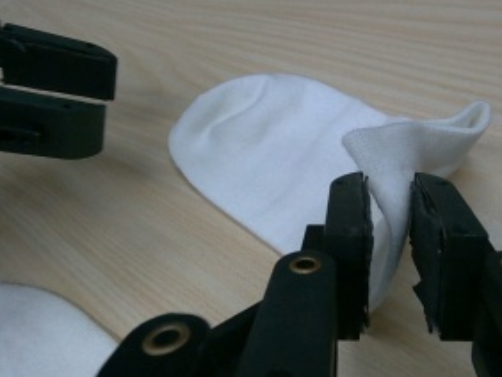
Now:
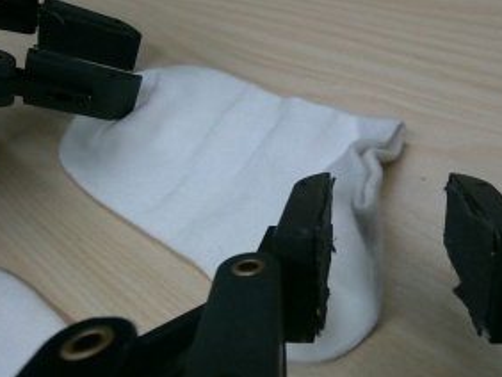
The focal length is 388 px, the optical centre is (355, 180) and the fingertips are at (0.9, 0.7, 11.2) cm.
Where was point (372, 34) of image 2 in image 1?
[398, 65]
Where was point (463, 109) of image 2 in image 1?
[490, 134]
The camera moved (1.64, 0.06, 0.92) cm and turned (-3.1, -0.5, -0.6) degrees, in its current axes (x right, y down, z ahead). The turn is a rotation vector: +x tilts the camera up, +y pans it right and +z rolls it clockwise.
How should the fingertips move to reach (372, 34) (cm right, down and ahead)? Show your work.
Same point in image 1: (398, 65)
Lens distortion: small
Corrected for the turn = (398, 65) rotated by (3.1, 0.5, 0.6) degrees = (404, 42)
Shift in x = 404 − 372 = 32 px
Pixels from centre = 404 − 355 = 49 px
Depth = (focal length × move right − pixels from centre × move ahead) / shift = (388 × 1.64 − 49 × 0.92) / 32 = (636.32 − 45.08) / 32 = 591.24 / 32 = 18.5 cm
Right of the camera = (x − centre x) × depth / focal length = (372 − 355) × 18.5 / 388 = 0.8 cm
Down from the camera = (y − centre y) × depth / focal length = (34 − 180) × 18.5 / 388 = -7.0 cm
Offset = (right, down, depth) − fingertips = (0.8, -7.0, 18.5) − (0.9, 0.7, 11.2) = (-0.1, -7.7, 7.3) cm
Would closing now pinch that exact spot? no
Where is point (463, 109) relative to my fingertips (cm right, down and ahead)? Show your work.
Same point in image 1: (490, 134)
Lens distortion: small
Corrected for the turn = (490, 134) rotated by (3.1, 0.5, 0.6) degrees = (495, 114)
Shift in x = 495 − 463 = 32 px
Pixels from centre = 495 − 355 = 140 px
Depth = (focal length × move right − pixels from centre × move ahead) / shift = (388 × 1.64 − 140 × 0.92) / 32 = (636.32 − 128.8) / 32 = 507.52 / 32 = 15.9 cm
Right of the camera = (x − centre x) × depth / focal length = (463 − 355) × 15.9 / 388 = 4.4 cm
Down from the camera = (y − centre y) × depth / focal length = (109 − 180) × 15.9 / 388 = -2.9 cm
Offset = (right, down, depth) − fingertips = (4.4, -2.9, 15.9) − (0.9, 0.7, 11.2) = (3.5, -3.6, 4.7) cm
Would closing now pinch that exact spot? no
